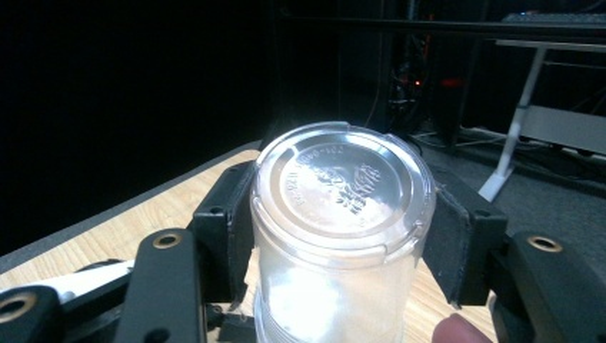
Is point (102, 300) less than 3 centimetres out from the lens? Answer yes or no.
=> No
